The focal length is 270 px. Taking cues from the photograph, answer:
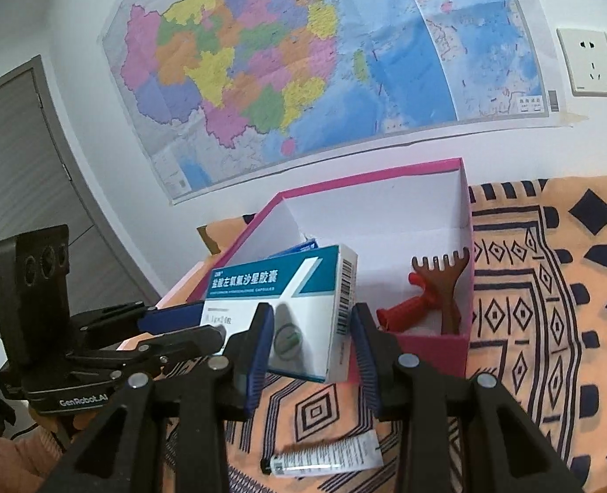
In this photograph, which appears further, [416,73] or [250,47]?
[250,47]

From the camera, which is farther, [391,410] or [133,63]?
[133,63]

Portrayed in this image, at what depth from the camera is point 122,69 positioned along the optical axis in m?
0.51

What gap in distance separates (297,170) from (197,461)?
18.05 inches

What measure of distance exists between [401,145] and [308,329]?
31.7 centimetres

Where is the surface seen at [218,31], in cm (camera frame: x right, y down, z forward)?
(-15.1, -37.4, 34.2)

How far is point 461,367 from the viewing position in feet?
0.46

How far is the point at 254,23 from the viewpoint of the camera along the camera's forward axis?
0.31 m

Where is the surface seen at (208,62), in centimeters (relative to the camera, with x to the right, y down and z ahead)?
(-17.9, -34.1, 39.3)

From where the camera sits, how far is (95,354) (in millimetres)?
115

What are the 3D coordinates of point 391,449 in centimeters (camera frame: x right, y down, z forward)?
(7.1, 16.7, 16.6)

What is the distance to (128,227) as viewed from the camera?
118.2cm

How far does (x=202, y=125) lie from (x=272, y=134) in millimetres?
185

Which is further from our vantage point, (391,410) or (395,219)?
(395,219)

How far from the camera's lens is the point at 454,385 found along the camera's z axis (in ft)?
0.21

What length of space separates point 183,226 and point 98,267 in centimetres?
78.1

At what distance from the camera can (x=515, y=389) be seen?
0.15 metres

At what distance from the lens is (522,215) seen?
0.867ft

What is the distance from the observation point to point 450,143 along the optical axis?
0.991 feet

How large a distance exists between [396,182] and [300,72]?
216 millimetres

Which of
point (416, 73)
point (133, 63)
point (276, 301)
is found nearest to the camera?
point (276, 301)

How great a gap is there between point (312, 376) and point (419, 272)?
21.0 cm

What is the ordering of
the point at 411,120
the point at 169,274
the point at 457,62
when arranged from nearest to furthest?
the point at 457,62, the point at 411,120, the point at 169,274
